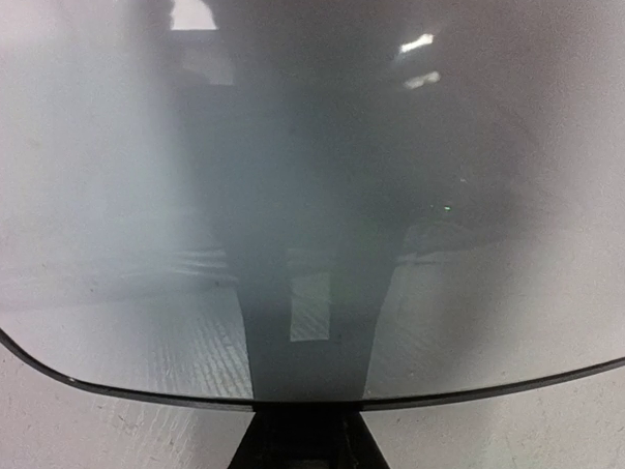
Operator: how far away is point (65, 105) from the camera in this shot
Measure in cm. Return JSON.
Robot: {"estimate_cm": 12.8}
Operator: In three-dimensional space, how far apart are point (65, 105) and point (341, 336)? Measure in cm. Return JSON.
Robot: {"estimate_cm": 15.3}
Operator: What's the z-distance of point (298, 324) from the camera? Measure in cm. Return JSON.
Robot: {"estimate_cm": 11.0}
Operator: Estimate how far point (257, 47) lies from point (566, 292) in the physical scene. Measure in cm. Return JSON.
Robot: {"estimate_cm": 15.1}
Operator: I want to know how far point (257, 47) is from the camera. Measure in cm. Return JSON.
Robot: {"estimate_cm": 12.7}
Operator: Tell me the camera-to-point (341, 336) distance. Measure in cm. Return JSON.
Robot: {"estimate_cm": 10.9}
